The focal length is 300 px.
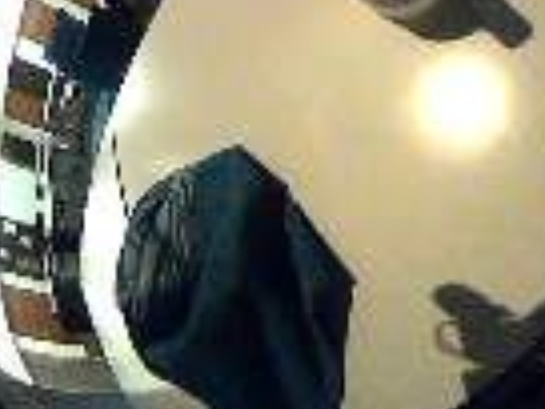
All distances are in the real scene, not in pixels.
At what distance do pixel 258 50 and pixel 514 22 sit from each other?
28.0 cm

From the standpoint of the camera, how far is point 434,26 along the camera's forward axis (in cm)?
17.1

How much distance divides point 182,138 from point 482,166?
41.0 cm

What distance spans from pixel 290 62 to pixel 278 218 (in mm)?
150

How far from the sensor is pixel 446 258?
190mm

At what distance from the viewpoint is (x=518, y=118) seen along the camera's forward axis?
13.9 cm

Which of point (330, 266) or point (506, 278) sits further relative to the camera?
point (330, 266)

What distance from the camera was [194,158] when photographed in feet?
1.432

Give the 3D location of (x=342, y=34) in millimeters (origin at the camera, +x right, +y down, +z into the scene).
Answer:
(55, -147, 239)

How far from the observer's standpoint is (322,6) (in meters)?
0.257

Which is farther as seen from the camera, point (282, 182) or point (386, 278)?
point (282, 182)

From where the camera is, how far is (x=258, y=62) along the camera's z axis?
0.332 metres

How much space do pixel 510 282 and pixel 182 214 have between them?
28.6 centimetres

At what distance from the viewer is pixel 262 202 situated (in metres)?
0.279

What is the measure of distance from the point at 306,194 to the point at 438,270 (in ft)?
0.415

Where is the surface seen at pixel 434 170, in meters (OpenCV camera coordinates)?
(0.105, -0.016, 0.188)

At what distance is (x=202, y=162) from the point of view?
14.02 inches

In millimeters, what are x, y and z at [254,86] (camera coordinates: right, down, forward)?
(-25, -125, 336)

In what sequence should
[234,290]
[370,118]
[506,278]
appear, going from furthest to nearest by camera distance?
[234,290]
[370,118]
[506,278]

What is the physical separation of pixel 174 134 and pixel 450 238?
424 millimetres

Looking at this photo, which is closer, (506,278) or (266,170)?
(506,278)

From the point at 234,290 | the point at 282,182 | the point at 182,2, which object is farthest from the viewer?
the point at 182,2

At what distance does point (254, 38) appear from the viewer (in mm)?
341
